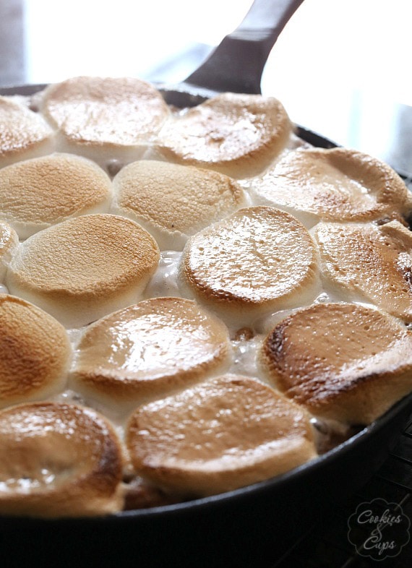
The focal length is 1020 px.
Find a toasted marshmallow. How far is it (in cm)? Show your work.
Pixel: (218, 437)
Endpoints: (127, 446), (309, 427)
Span in pixels = √((309 − 127)² + (446 − 427)²) = 183 px
True span ≈ 4.9 cm
Depth = focal length × true span / span in pixels = 1020 × 4.9 / 183 = 27.3 cm
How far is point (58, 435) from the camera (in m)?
0.269
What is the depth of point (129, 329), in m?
0.298
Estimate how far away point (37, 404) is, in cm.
27.7
